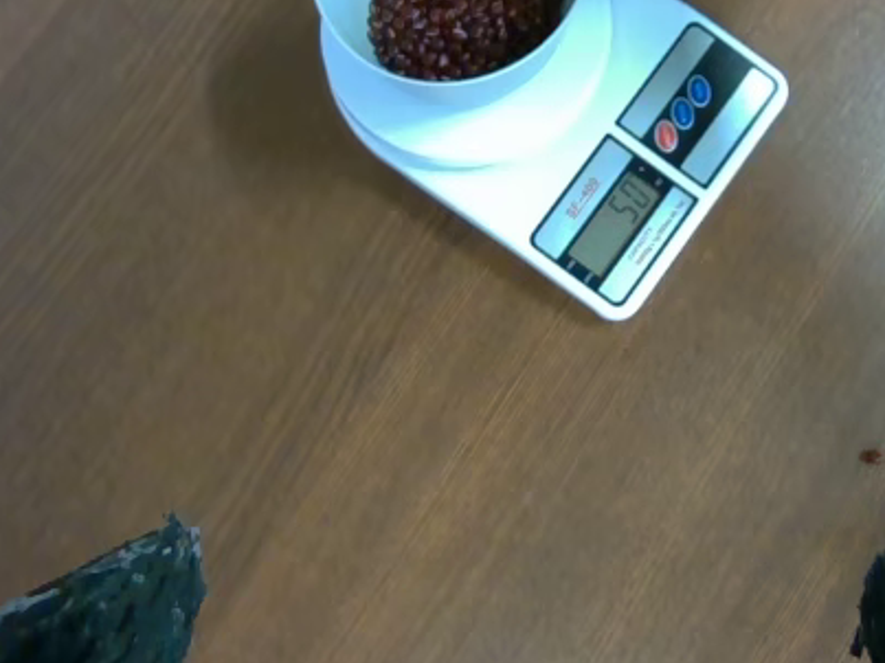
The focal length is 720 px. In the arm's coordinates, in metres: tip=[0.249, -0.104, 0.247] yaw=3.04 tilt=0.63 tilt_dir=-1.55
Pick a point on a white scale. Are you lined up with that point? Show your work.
White scale: pixel (583, 167)
Where the gripper would land if lowered straight down: (583, 482)
Gap right in the picture ~ 0.000 m
Gap up in the picture ~ 0.152 m
Picture right, in the arm's axes = (cos(yaw), sin(yaw)) = (cos(3.04), sin(3.04)) = (-0.995, 0.101)
Picture up, in the arm's axes = (-sin(yaw), cos(yaw)) = (-0.101, -0.995)
Move = gap right * picture right + gap up * picture up = 0.000 * (-0.995, 0.101) + 0.152 * (-0.101, -0.995) = (-0.015, -0.151) m
New position = tip + move = (0.249, -0.104) + (-0.015, -0.151) = (0.234, -0.255) m
Distance to move = sqrt((-0.015)**2 + (-0.151)**2) = 0.152 m
Lined up (within 0.02 m)? 0.152 >= 0.02, so no
